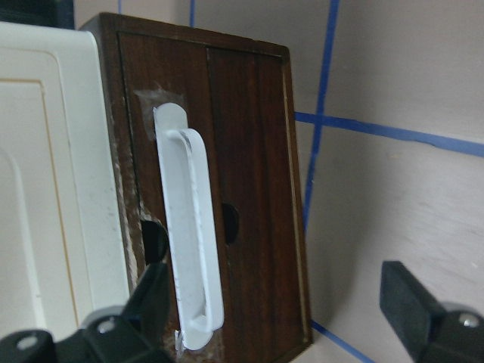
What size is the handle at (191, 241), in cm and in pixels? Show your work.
Physical span ≈ 20.3 cm
Edges: (176, 105), (204, 344)
Apparent span = √((204 - 176)² + (344 - 105)²) = 241 px
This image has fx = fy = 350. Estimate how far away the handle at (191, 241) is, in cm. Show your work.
Distance from the camera = focal length × physical span / apparent span = 350 × 20.3 / 241 = 29.5 cm
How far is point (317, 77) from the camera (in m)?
0.368
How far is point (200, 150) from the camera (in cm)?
26.8
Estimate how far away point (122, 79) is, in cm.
26.2
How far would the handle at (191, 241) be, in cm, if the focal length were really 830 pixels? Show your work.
Distance from the camera = focal length × physical span / apparent span = 830 × 20.3 / 241 = 69.9 cm
